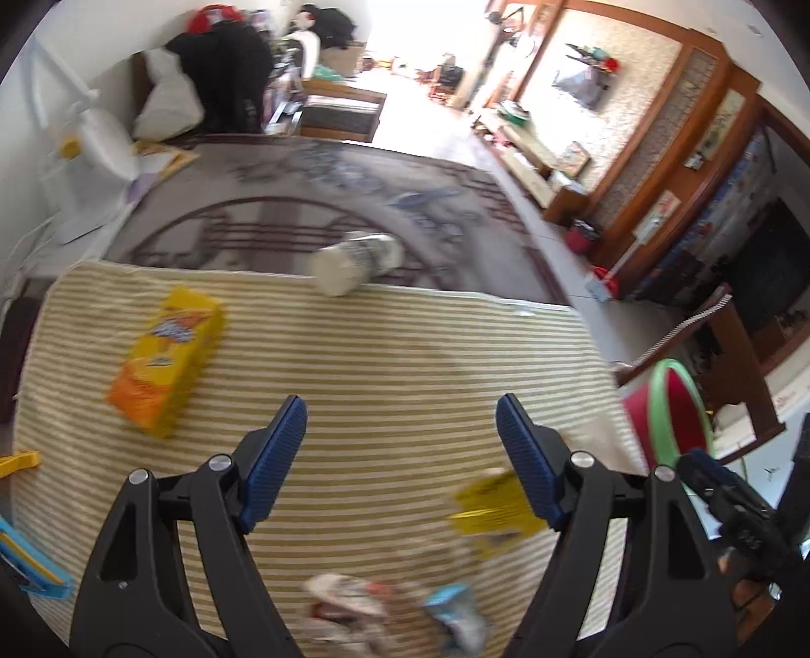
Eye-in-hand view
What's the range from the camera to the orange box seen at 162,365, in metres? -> Estimated at 0.191 metres.
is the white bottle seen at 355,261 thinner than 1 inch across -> no
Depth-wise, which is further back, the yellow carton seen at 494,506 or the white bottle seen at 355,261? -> That's the white bottle.
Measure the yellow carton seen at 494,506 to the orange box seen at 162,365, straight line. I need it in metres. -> Just about 0.277 metres.
